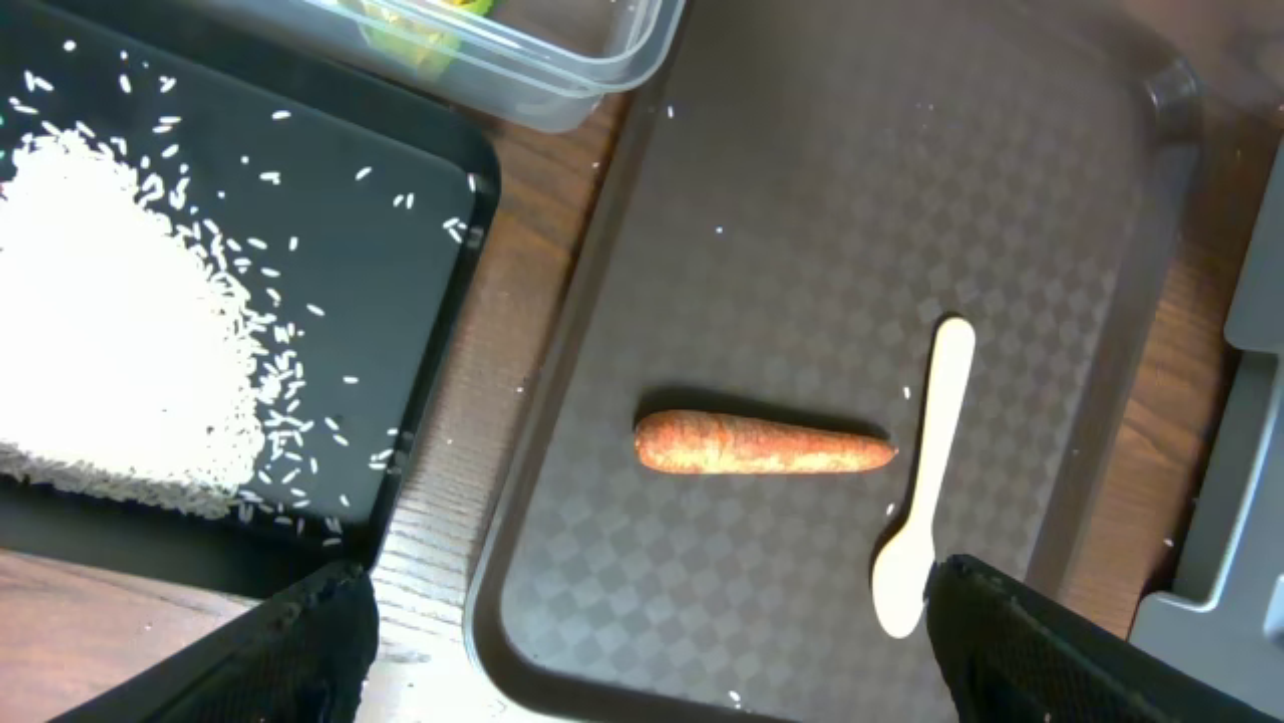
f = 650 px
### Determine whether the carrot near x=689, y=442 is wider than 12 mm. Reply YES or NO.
YES

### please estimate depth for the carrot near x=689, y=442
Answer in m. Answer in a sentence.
Looking through the camera, the carrot near x=689, y=442 is about 0.28 m away.

